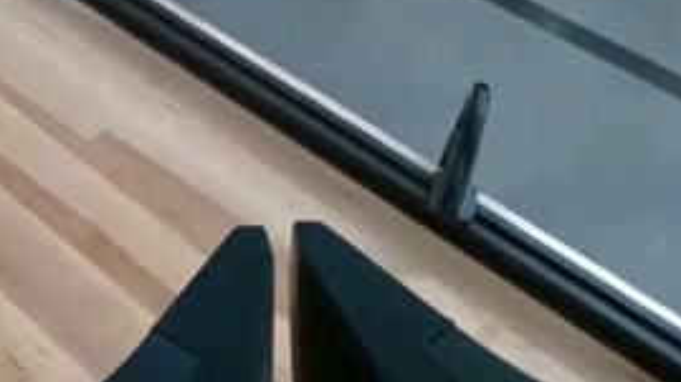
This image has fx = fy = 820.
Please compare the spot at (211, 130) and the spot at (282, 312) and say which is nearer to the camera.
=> the spot at (282, 312)
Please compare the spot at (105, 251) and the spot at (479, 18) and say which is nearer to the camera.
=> the spot at (105, 251)
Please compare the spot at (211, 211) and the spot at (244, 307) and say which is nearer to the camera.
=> the spot at (244, 307)
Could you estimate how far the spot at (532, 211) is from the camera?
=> approx. 161.7 cm
